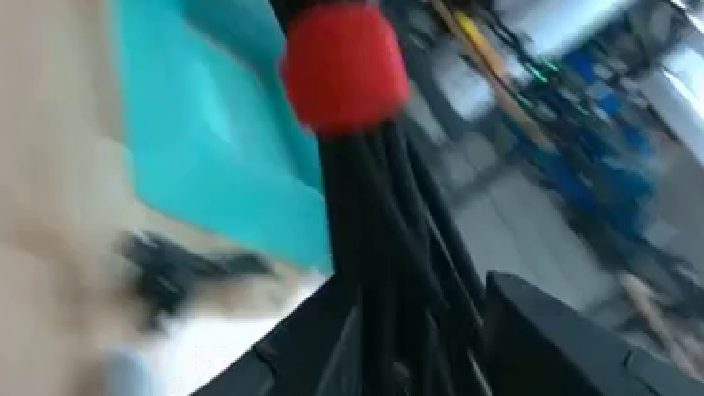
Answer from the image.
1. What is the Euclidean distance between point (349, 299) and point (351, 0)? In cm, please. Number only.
5
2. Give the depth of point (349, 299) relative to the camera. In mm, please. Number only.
93
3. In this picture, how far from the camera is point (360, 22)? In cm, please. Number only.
10
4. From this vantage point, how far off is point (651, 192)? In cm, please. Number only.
429
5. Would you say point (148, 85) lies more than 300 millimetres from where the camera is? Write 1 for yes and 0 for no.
1
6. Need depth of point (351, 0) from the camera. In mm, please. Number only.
97
